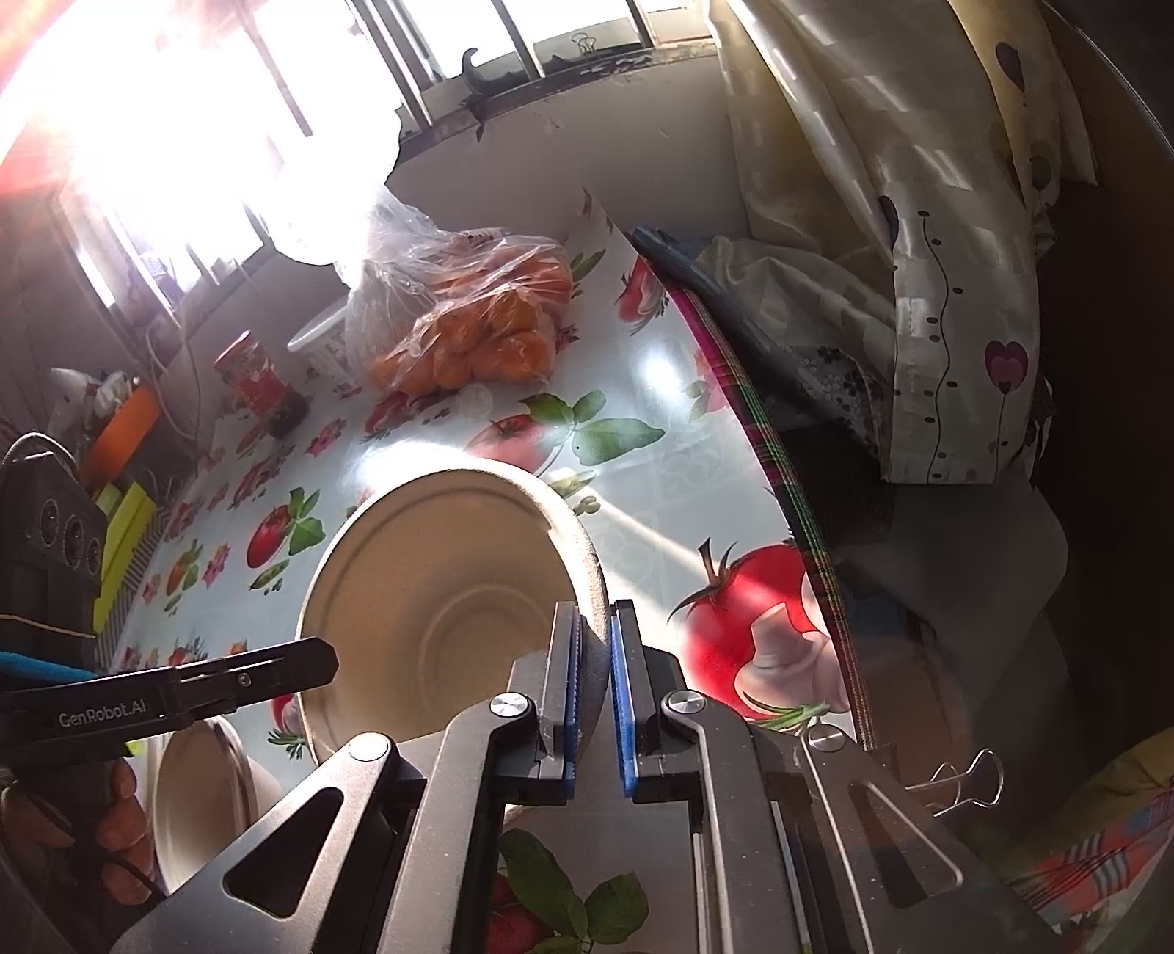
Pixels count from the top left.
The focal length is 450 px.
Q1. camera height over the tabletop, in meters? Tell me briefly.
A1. The lens's height over the tabletop is 0.16 m.

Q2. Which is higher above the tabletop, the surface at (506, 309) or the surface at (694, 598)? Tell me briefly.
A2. Of the surface at (506, 309) and the surface at (694, 598), the surface at (506, 309) is higher.

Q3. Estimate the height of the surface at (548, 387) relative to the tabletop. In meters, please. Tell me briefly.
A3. The surface at (548, 387) is 0.00 m above the tabletop.

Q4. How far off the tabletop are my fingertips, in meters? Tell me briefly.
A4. The tool tip's height over the tabletop is 0.04 m.

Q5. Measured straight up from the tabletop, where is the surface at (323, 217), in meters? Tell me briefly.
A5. Measured up from the tabletop, the surface at (323, 217) is at 0.18 m.

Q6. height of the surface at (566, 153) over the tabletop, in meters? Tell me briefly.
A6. Relative to the tabletop, the height of the surface at (566, 153) is 0.12 m.

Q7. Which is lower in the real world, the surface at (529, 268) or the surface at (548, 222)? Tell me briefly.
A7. Of the surface at (529, 268) and the surface at (548, 222), the surface at (548, 222) is lower.

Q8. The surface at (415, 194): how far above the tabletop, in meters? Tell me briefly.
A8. Relative to the tabletop, the height of the surface at (415, 194) is 0.15 m.

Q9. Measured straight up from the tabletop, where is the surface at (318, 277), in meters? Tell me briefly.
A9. The surface at (318, 277) is 0.12 m above the tabletop.

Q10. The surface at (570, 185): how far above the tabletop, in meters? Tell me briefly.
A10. Measured up from the tabletop, the surface at (570, 185) is at 0.07 m.

